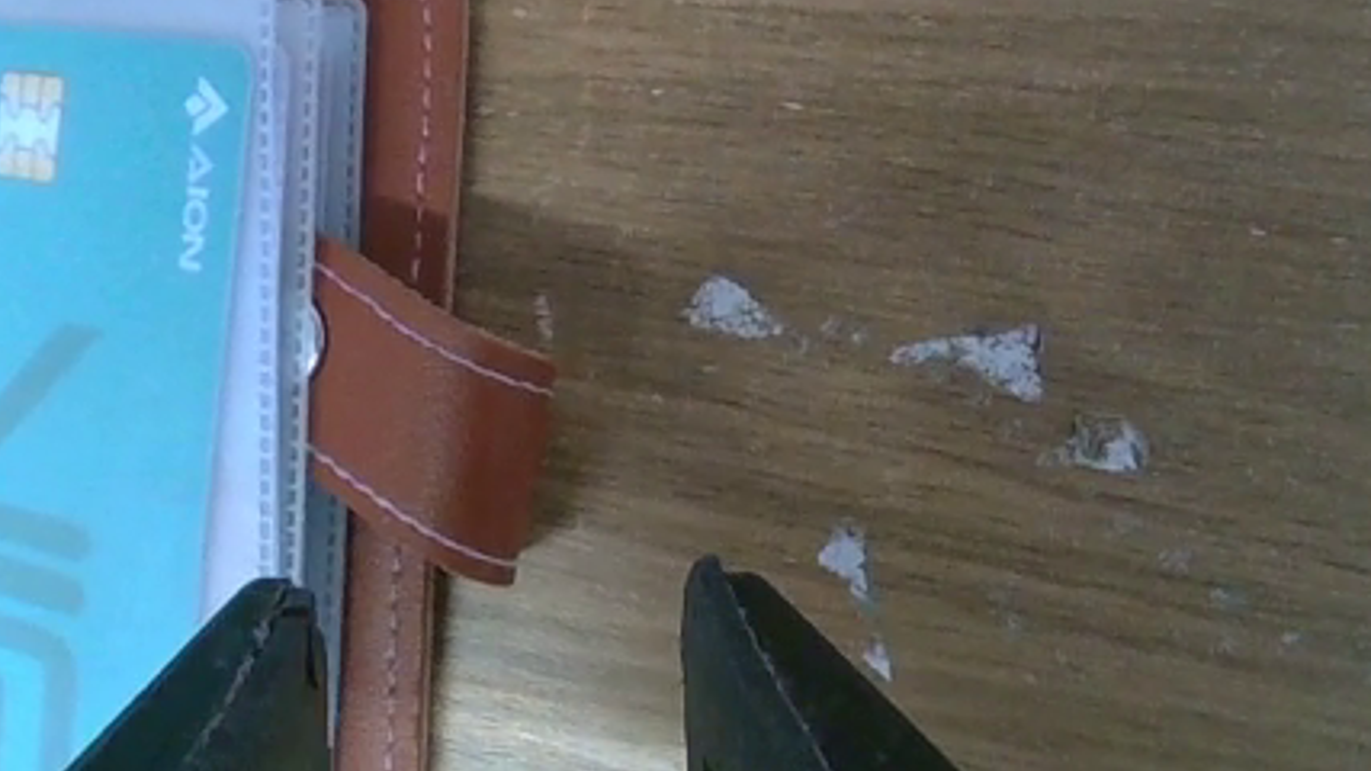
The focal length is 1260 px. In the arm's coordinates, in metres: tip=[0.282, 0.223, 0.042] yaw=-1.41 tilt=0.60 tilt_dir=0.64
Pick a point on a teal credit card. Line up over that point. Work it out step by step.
Teal credit card: at (40, 181)
Going straight down, the gripper lands at: (602, 566)
Gap right in the picture ≈ -0.054 m
Gap up in the picture ≈ 0.039 m
Picture right, in the arm's axes = (cos(yaw), sin(yaw)) = (cos(-1.41), sin(-1.41)) = (0.160, -0.987)
Picture up, in the arm's axes = (-sin(yaw), cos(yaw)) = (0.987, 0.160)
Move = gap right × picture right + gap up × picture up = -0.054 × (0.160, -0.987) + 0.039 × (0.987, 0.160) = (0.030, 0.060) m
Goal = tip + move = (0.282, 0.223) + (0.030, 0.060) = (0.312, 0.283) m
Length of the move = √(0.030² + 0.060²) = 0.067 m
Already lined up (within 0.02 m)? 0.067 ≥ 0.02, so no
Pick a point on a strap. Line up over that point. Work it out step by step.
Strap: at (425, 406)
Going straight down, the gripper lands at: (602, 566)
Gap right in the picture ≈ -0.014 m
Gap up in the picture ≈ 0.016 m
Picture right, in the arm's axes = (cos(yaw), sin(yaw)) = (cos(-1.41), sin(-1.41)) = (0.160, -0.987)
Picture up, in the arm's axes = (-sin(yaw), cos(yaw)) = (0.987, 0.160)
Move = gap right × picture right + gap up × picture up = -0.014 × (0.160, -0.987) + 0.016 × (0.987, 0.160) = (0.014, 0.016) m
Goal = tip + move = (0.282, 0.223) + (0.014, 0.016) = (0.296, 0.239) m
Length of the move = √(0.014² + 0.016²) = 0.021 m
Already lined up (within 0.02 m)? 0.021 ≥ 0.02, so no
